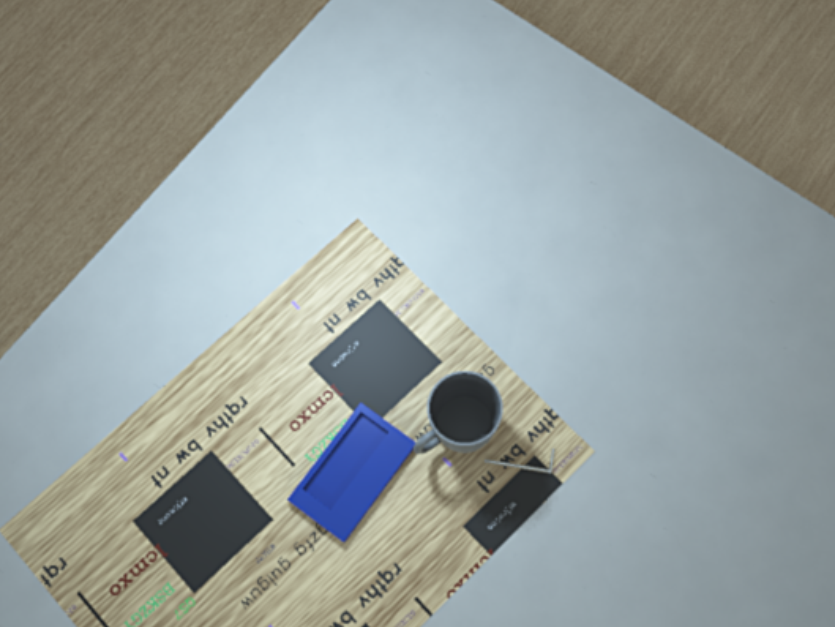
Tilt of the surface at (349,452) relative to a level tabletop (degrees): 0
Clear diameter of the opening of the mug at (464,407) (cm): 7.9
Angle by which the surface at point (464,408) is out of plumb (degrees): 90
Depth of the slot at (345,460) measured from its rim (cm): 0.8
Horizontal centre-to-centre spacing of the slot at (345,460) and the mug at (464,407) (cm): 15.2
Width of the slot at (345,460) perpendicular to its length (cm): 4.3
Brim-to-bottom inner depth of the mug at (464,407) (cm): 10.1
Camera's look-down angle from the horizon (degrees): 71
